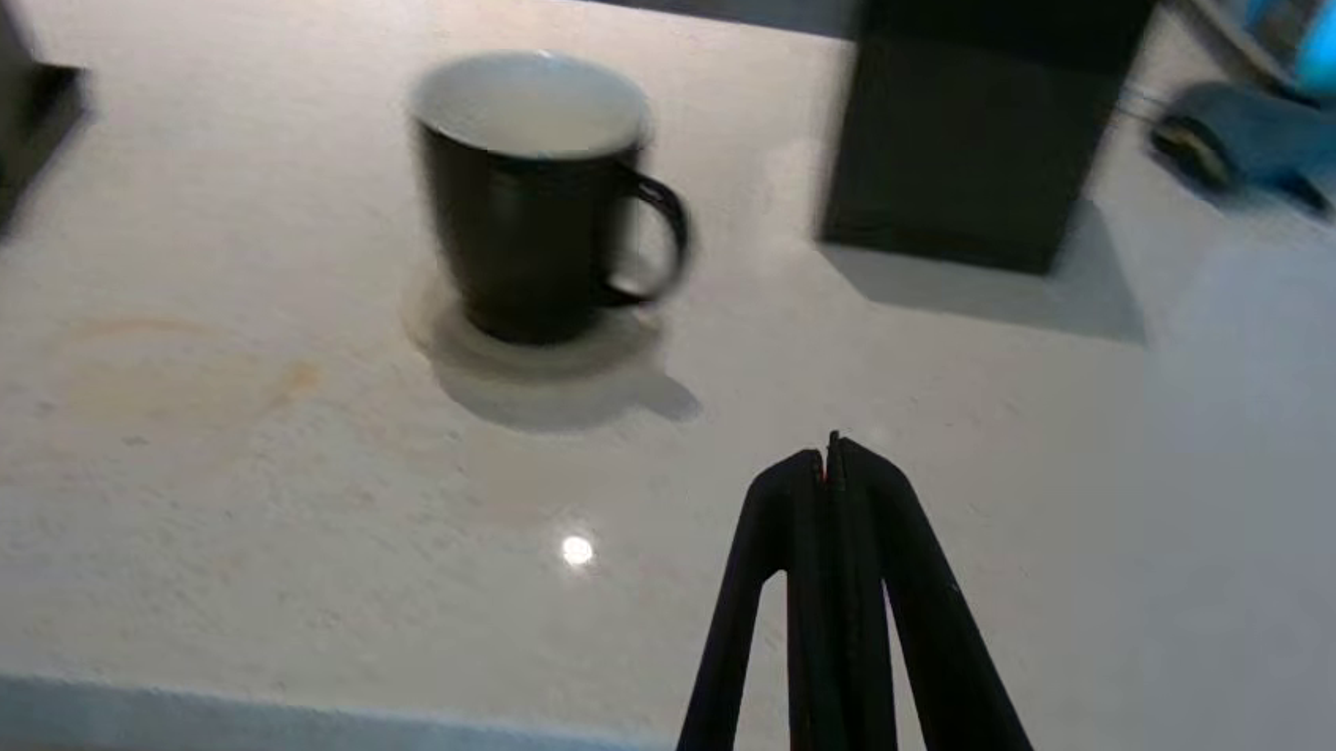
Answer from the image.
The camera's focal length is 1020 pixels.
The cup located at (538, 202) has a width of 3 inches.
